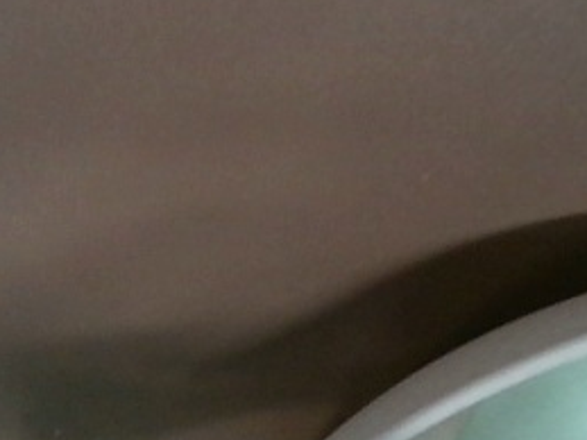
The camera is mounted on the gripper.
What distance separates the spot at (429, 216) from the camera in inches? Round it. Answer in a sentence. From the lens, the spot at (429, 216) is about 6 inches away.
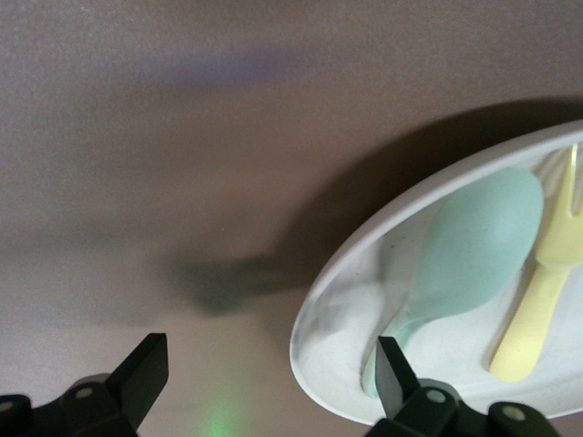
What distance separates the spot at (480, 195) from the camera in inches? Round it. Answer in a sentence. From the lens, the spot at (480, 195) is about 4 inches away.
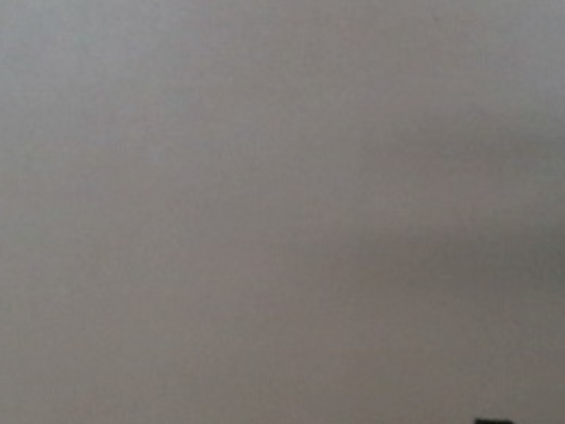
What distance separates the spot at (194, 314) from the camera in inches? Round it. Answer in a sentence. From the lens, the spot at (194, 314) is about 24 inches away.
